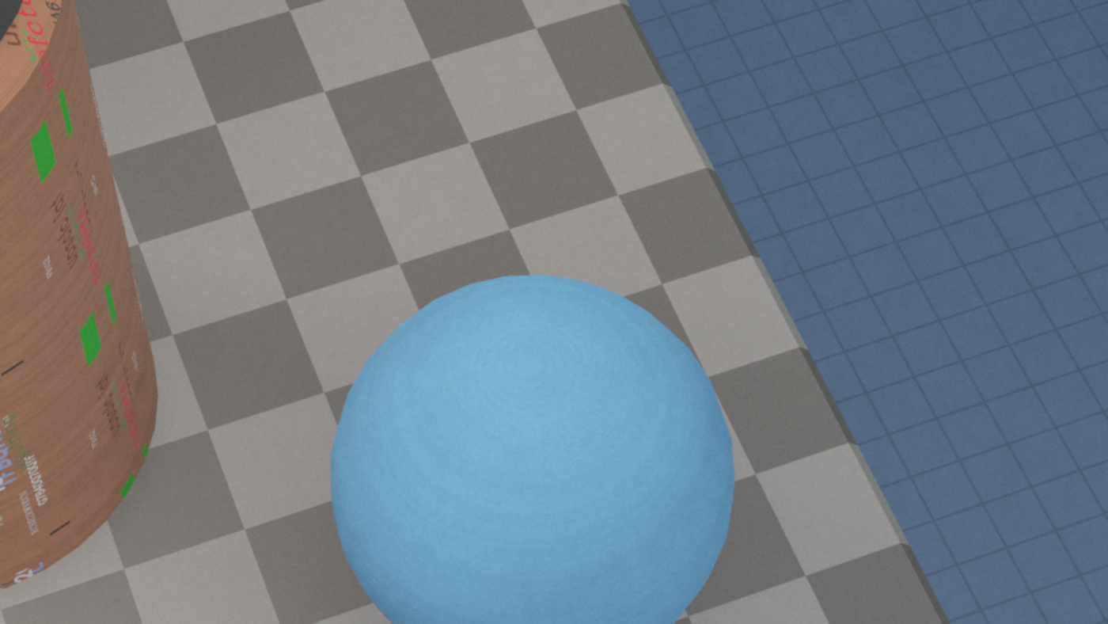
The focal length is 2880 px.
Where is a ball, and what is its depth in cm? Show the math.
Location: (532, 462)
Endpoints: (332, 449), (732, 449)
Size in pixels = 732 - 332 = 400 px
Actual size ~ 6.5 cm
Depth = focal length * actual size / size in pixels = 2880 * 6.5 / 400 = 46.8 cm
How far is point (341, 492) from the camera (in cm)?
46.4
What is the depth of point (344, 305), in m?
0.54
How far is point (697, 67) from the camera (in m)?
1.40
